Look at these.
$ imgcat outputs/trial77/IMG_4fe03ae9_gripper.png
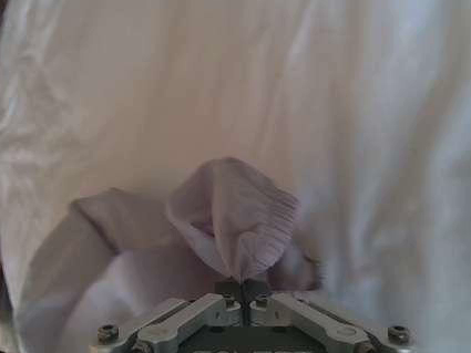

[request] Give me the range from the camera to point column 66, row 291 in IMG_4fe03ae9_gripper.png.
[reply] 41.5 centimeters.
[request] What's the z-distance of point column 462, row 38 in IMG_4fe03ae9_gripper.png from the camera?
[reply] 23.6 centimeters.
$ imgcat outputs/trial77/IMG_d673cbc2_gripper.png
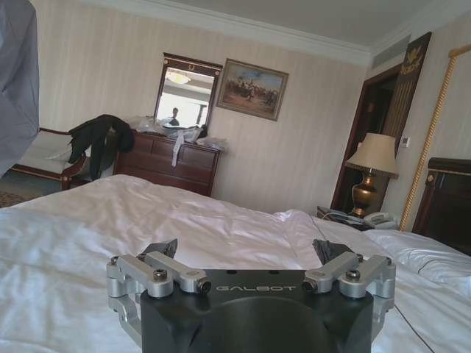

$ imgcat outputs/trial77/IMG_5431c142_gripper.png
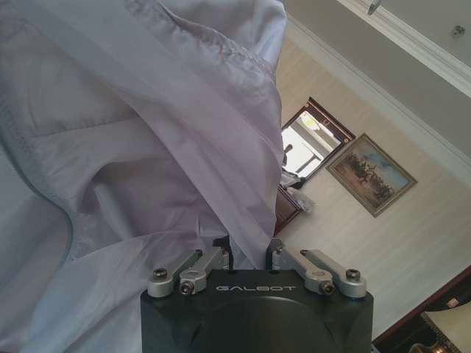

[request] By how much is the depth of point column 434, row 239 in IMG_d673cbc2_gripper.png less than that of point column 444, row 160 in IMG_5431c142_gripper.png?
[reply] 144.3 centimeters.
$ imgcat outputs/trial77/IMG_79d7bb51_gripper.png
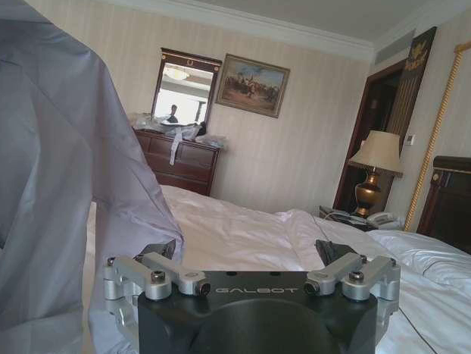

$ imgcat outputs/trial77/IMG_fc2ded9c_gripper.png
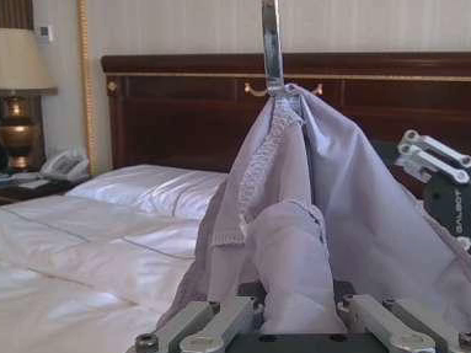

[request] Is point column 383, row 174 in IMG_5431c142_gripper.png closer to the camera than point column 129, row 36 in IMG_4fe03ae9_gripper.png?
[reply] No.
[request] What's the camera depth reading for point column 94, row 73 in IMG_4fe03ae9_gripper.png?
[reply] 67.2 centimeters.
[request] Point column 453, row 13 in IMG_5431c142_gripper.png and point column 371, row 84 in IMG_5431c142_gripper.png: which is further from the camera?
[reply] Point column 371, row 84 in IMG_5431c142_gripper.png.
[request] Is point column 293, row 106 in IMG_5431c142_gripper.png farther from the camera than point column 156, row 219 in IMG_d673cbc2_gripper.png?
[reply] Yes.
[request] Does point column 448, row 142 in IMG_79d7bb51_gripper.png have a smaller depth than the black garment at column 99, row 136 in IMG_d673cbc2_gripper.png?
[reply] Yes.
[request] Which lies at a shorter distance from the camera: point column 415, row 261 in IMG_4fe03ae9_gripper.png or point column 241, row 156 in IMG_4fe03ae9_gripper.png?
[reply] Point column 415, row 261 in IMG_4fe03ae9_gripper.png.
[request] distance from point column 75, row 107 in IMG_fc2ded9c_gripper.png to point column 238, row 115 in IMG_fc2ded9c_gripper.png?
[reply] 106.7 centimeters.
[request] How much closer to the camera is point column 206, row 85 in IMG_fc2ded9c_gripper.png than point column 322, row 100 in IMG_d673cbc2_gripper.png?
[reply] 152.3 centimeters.
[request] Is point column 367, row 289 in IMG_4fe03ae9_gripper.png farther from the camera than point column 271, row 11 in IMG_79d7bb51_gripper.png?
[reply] No.
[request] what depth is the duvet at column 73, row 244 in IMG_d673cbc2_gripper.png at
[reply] 79.8 centimeters.
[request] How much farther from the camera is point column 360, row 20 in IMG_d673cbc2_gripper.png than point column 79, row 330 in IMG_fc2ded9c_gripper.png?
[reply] 197.7 centimeters.
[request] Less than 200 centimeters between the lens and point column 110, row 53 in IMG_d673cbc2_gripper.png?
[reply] No.
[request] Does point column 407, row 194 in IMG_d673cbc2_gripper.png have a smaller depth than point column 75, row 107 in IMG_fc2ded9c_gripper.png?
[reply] Yes.
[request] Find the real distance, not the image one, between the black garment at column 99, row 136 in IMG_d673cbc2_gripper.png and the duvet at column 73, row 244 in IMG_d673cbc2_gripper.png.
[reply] 239.3 centimeters.
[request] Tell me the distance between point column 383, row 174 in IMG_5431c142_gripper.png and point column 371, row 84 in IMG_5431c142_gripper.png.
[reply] 109.5 centimeters.
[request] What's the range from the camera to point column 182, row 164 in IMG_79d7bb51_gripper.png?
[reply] 330.6 centimeters.
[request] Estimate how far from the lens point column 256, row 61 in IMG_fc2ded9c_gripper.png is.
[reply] 200.9 centimeters.
